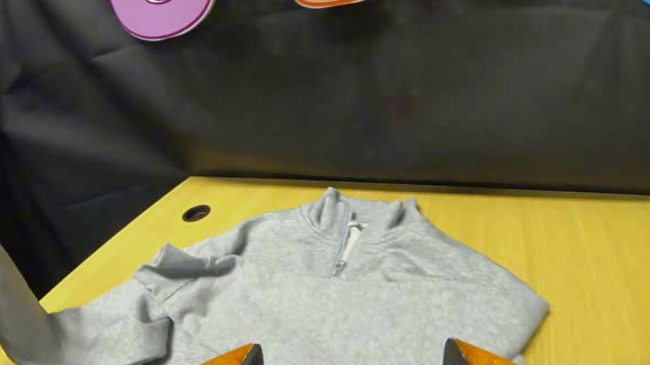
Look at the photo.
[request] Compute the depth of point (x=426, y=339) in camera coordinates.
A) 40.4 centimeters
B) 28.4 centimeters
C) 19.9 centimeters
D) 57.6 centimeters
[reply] B
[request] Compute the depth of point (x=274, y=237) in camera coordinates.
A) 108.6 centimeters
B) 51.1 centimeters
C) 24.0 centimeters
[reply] B
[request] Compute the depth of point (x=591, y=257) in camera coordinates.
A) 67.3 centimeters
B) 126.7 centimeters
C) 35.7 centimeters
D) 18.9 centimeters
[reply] C
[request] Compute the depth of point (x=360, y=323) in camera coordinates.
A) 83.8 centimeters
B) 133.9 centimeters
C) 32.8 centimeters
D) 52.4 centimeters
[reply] C
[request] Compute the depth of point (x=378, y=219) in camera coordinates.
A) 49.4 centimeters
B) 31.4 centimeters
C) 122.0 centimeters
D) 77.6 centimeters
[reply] A
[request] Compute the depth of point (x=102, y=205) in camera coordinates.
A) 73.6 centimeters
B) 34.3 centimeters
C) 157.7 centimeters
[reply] A
